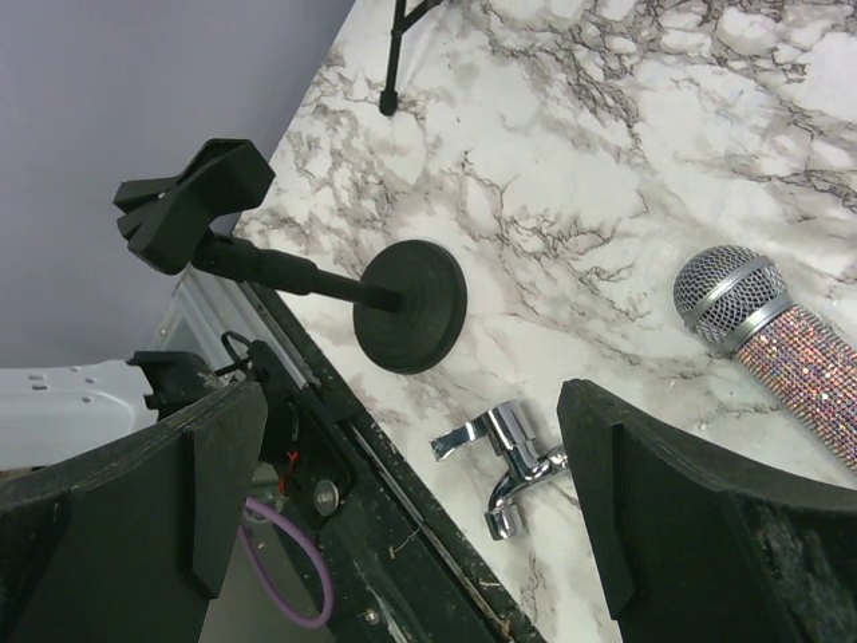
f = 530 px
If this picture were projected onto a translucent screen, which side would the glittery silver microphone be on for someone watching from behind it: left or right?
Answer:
left
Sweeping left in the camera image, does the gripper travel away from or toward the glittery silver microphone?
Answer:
away from
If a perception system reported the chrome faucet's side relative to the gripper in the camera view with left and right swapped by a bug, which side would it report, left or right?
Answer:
left
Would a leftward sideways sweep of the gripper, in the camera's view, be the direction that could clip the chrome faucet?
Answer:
no
